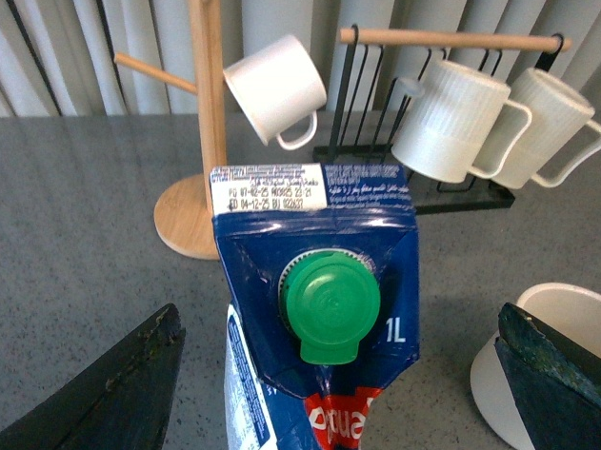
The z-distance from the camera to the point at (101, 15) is 45.3 cm.
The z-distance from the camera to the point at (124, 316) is 30.6 cm.
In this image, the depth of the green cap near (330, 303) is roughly 11.1 cm.
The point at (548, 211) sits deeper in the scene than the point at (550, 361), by 39.6 cm.
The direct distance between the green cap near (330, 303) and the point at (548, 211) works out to 47.4 cm.
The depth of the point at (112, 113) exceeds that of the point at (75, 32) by 8.2 cm.
